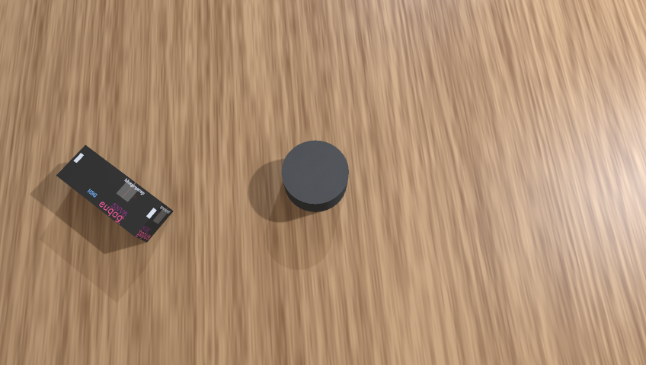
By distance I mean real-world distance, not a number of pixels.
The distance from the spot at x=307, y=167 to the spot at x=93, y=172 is 14.5 cm.
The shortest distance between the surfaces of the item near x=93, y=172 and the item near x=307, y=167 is 8.1 cm.
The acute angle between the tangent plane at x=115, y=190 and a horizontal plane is 0 deg.
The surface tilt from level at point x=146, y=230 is 90 deg.
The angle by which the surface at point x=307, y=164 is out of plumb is 90 deg.
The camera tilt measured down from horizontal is 72 deg.
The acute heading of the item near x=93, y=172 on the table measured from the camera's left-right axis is 36 deg.
